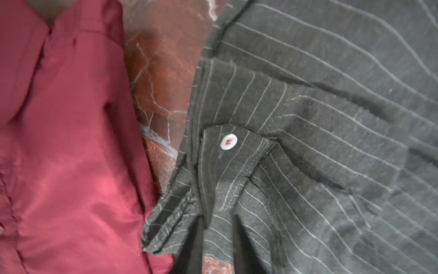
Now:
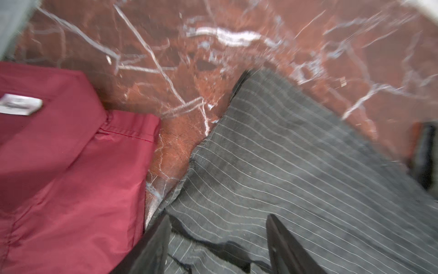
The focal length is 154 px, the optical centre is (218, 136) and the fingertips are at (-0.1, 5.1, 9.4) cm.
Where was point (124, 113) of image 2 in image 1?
[67, 14]
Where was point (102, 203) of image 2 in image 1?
[73, 160]
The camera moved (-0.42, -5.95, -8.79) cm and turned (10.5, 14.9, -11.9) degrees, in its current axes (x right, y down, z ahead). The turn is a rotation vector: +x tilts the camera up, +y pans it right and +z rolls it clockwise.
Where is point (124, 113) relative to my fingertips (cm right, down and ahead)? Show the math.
Match in image 1: (67, 14)
Lens distortion: small
Corrected for the turn = (67, 14) rotated by (-10.5, -14.9, 11.9) degrees = (33, -9)
Disparity in y = -9 - 113 = -122 px
Pixels from centre = -9 - 136 = -145 px
Depth = (focal length * move down - pixels from centre * move ahead) / disparity = (154 * (-5.95) - (-145) * (-8.79)) / (-122) = (-916.3 - 1274.55) / (-122) = -2190.85 / (-122) = 18.0 cm
Right of the camera: about -10.9 cm
Down from the camera: about -2.5 cm
Offset = (right, down, depth) - fingertips = (-10.9, -2.5, 18.0) - (-0.1, 5.1, 9.4) = (-10.8, -7.6, 8.6) cm
Between the fingers? no
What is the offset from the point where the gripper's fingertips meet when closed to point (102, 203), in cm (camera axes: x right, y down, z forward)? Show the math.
Match in image 1: (73, 160)
Lens distortion: small
Corrected for the turn = (73, 160) rotated by (-10.5, -14.9, 11.9) degrees = (-45, 156)
Disparity in x = -45 - 102 = -147 px
Pixels from centre = -45 - 218 = -263 px
Depth = (focal length * move right - pixels from centre * move ahead) / disparity = (154 * (-0.42) - (-263) * (-8.79)) / (-147) = (-64.68 - 2311.77) / (-147) = -2376.45 / (-147) = 16.2 cm
Right of the camera: about -12.2 cm
Down from the camera: about 6.6 cm
Offset = (right, down, depth) - fingertips = (-12.2, 6.6, 16.2) - (-0.1, 5.1, 9.4) = (-12.1, 1.5, 6.8) cm
Between the fingers? no
